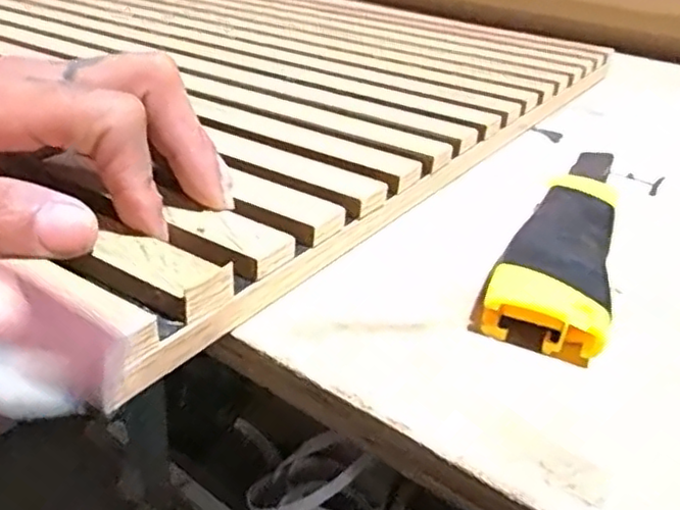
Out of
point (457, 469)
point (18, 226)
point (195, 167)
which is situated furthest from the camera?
point (195, 167)

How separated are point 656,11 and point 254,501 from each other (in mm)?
736

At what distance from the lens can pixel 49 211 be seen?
0.200 meters

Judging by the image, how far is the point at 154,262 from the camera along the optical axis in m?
0.206

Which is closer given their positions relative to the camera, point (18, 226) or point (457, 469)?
point (457, 469)

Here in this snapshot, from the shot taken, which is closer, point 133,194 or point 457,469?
point 457,469

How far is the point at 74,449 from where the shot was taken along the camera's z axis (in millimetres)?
947

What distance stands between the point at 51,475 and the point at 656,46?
0.926 m

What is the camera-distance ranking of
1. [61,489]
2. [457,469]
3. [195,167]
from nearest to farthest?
[457,469], [195,167], [61,489]

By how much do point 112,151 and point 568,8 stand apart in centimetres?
60.3

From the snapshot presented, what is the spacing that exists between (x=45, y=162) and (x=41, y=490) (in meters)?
0.857

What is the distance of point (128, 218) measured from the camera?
0.712 feet

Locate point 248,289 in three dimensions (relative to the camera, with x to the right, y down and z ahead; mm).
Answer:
(-30, 11, 215)

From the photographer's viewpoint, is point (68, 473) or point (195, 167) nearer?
point (195, 167)

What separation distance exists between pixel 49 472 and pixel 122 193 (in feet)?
2.825

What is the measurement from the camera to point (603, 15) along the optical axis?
2.183ft

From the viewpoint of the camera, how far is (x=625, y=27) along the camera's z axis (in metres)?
0.660

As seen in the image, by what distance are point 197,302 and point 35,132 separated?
0.073 meters

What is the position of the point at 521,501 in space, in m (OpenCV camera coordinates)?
(0.045, 0.061, 0.162)

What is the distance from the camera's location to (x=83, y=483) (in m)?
0.928

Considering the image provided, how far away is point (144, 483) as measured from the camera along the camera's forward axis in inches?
36.74

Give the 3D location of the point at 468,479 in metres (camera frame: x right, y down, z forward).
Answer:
(0.033, 0.058, 0.170)

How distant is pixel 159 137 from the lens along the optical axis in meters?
0.228
